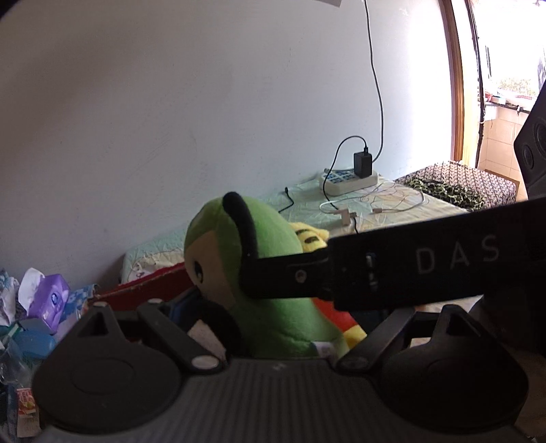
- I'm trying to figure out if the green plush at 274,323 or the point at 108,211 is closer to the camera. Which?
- the green plush at 274,323
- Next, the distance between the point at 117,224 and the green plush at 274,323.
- 61.2 centimetres
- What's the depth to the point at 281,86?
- 63.6 centimetres
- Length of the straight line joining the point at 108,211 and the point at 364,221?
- 62.1 centimetres
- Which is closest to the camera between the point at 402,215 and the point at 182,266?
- the point at 182,266
